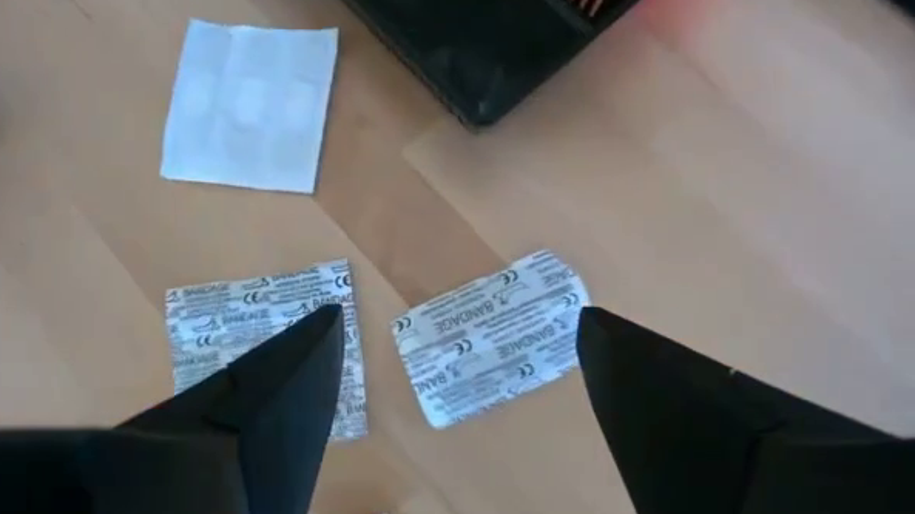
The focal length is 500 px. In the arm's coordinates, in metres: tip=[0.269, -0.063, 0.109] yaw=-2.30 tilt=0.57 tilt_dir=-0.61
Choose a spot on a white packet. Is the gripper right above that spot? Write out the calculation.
White packet: at (250, 105)
Where the gripper would land: (461, 340)
Error right in the picture ≈ -0.109 m
Error up in the picture ≈ 0.119 m
Picture right, in the arm's axes = (cos(yaw), sin(yaw)) = (cos(-2.30), sin(-2.30)) = (-0.666, -0.746)
Picture up, in the arm's axes = (-sin(yaw), cos(yaw)) = (0.746, -0.666)
Move = error right × picture right + error up × picture up = -0.109 × (-0.666, -0.746) + 0.119 × (0.746, -0.666) = (0.161, 0.002) m
Goal = tip + move = (0.269, -0.063) + (0.161, 0.002) = (0.430, -0.061) m
Length of the move = √(0.161² + 0.002²) = 0.161 m
Lined up (within 0.02 m)? 0.161 ≥ 0.02, so no
